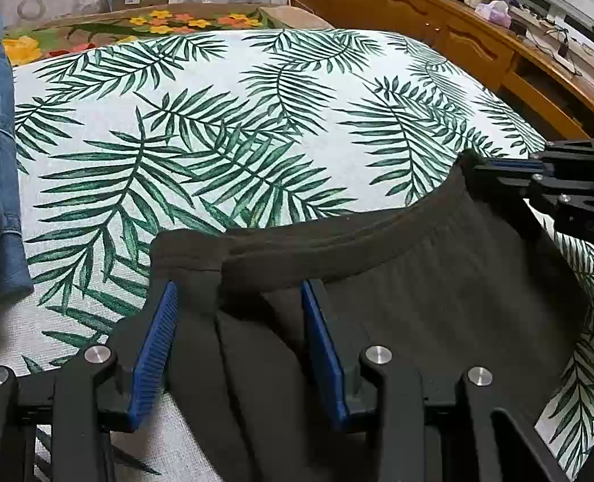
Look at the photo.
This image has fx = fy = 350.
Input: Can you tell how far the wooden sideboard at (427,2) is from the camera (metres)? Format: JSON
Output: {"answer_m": 1.168}
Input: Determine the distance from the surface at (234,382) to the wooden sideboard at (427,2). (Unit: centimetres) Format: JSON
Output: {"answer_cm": 159.0}
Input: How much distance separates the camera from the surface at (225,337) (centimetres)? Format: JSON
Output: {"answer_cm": 12.2}
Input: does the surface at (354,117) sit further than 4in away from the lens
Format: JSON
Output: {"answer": true}
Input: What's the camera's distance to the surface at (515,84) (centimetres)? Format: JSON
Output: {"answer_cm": 103.0}
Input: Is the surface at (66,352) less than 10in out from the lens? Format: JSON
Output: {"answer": true}
